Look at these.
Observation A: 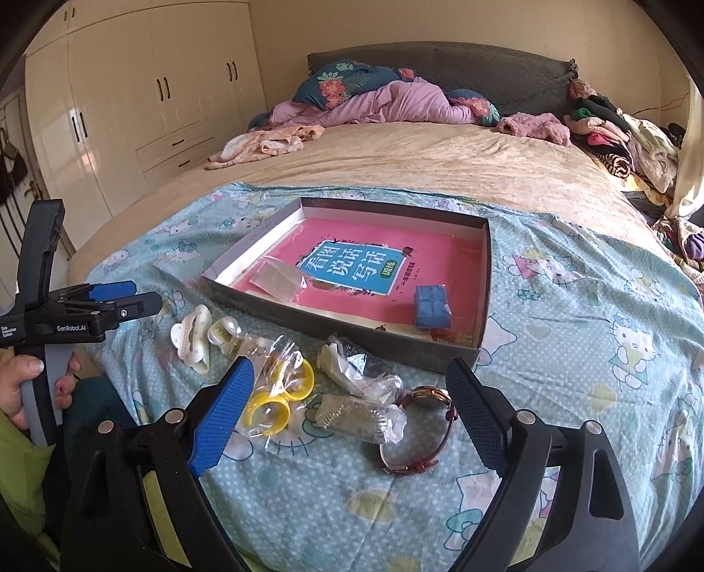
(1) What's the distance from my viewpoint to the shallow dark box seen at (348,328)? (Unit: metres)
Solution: 0.216
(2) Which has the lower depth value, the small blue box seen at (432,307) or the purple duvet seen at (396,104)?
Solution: small blue box
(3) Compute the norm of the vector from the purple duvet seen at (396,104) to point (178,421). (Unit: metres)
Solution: 1.573
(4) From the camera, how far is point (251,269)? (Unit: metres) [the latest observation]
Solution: 0.349
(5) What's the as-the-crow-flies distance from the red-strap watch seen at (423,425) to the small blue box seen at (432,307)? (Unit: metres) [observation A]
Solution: 0.101
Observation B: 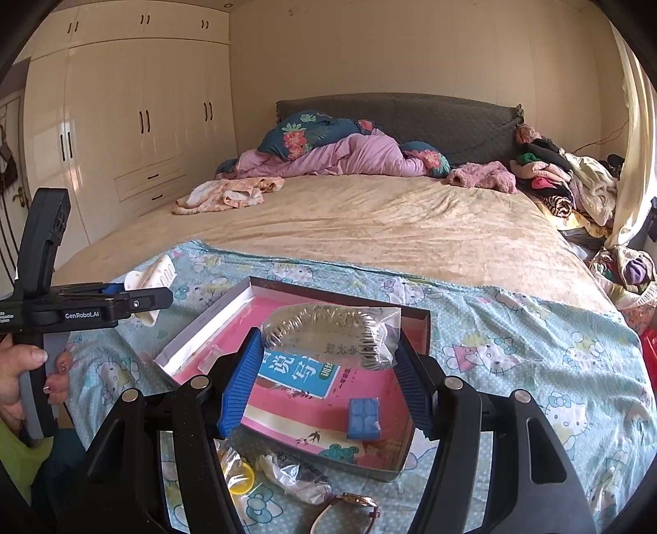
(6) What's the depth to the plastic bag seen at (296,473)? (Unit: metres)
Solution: 0.166
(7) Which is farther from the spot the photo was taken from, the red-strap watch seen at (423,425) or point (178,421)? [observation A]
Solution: red-strap watch seen at (423,425)
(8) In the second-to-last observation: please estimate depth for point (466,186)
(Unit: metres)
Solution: 0.506
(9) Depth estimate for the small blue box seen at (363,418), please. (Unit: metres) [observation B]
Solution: 0.207
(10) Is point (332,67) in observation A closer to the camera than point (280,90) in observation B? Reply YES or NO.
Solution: YES
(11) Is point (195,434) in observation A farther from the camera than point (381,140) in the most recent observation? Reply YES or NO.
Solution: NO
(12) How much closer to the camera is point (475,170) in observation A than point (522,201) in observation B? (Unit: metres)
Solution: 0.356
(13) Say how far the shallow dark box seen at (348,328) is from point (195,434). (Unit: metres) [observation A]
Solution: 0.159
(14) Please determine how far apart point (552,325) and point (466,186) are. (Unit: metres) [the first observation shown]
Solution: 0.385
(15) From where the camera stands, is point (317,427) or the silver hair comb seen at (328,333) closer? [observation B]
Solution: silver hair comb seen at (328,333)
